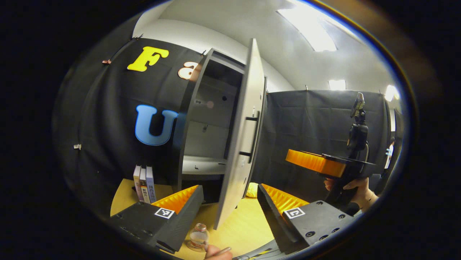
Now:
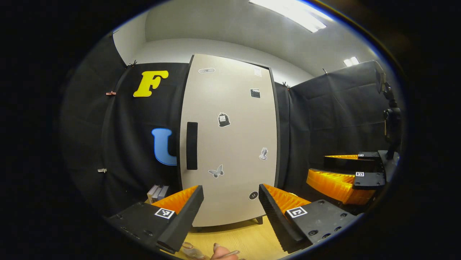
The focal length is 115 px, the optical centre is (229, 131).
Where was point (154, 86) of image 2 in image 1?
[151, 63]
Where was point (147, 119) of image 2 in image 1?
[135, 94]
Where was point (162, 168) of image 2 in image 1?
[139, 147]
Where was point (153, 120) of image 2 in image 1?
[140, 95]
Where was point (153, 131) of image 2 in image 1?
[138, 107]
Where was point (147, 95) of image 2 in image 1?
[141, 70]
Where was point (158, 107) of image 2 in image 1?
[148, 83]
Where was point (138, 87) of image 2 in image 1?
[135, 60]
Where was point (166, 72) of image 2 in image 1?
[167, 52]
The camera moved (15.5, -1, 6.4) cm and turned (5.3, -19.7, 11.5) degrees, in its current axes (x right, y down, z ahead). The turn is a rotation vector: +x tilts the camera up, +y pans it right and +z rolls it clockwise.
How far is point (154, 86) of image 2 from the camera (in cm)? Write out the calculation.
Match in image 1: (151, 63)
Lens distortion: too large to triangulate
Depth ≈ 74.4 cm
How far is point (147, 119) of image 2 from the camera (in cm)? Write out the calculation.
Match in image 1: (135, 94)
Lens distortion: too large to triangulate
Depth ≈ 70.6 cm
